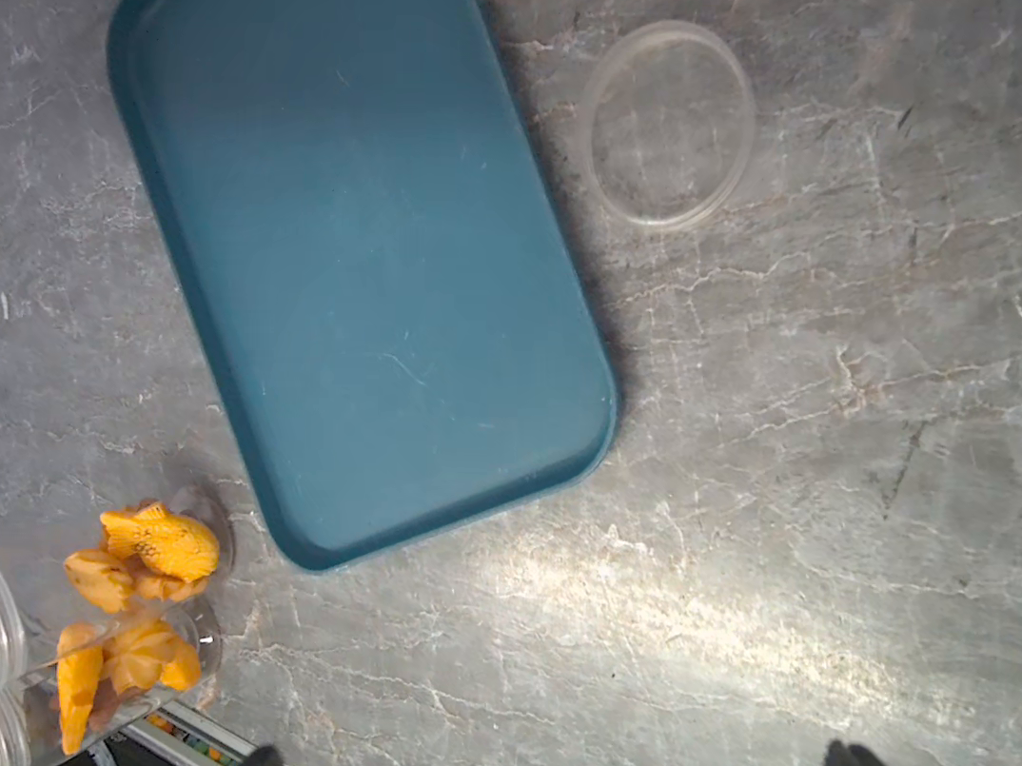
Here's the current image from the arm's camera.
Which one is farther, camera-wise: the teal tray at [342, 176] or the lid at [665, 128]?
teal tray
Width across the lid at [665, 128], please. Give it in cm. Just the number.
6.8
